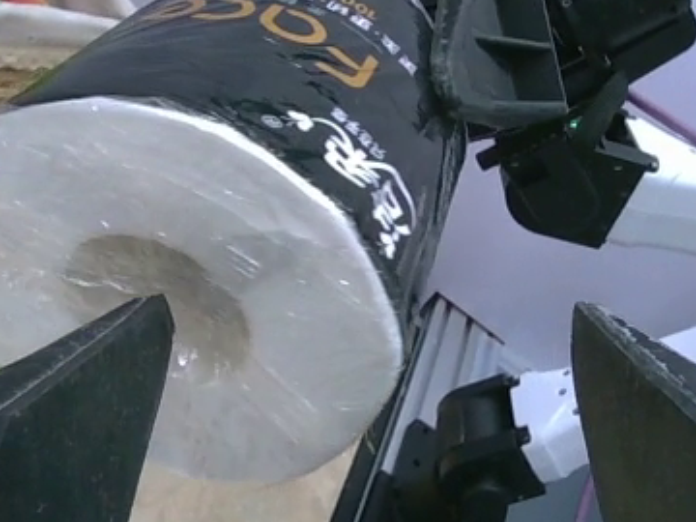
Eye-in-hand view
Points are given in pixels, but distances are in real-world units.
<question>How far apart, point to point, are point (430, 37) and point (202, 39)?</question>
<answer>approx. 7.5 centimetres</answer>
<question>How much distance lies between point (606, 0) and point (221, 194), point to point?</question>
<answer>approx. 24.4 centimetres</answer>
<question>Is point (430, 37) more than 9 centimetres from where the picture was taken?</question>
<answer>yes</answer>
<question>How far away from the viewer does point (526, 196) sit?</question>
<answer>approx. 37.0 centimetres</answer>
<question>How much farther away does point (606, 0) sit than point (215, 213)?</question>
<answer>approx. 17.5 centimetres</answer>
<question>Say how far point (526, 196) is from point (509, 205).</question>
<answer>approx. 1.3 centimetres</answer>
